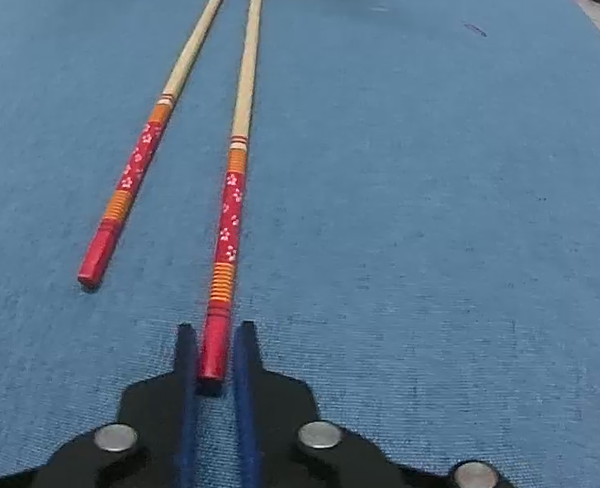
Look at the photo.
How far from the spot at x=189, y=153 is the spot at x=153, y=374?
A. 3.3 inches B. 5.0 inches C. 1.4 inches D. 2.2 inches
A. 3.3 inches
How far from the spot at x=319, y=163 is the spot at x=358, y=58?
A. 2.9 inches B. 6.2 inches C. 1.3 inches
A. 2.9 inches
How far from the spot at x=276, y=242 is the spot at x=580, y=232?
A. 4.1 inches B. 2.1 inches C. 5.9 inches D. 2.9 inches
A. 4.1 inches
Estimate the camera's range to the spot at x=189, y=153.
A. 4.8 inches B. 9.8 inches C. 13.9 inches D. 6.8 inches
D. 6.8 inches
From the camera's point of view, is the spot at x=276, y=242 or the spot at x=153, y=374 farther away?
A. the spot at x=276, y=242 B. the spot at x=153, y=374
A. the spot at x=276, y=242
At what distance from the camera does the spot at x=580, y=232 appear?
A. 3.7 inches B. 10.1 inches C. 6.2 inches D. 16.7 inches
C. 6.2 inches
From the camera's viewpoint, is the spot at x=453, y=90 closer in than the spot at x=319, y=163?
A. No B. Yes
A. No
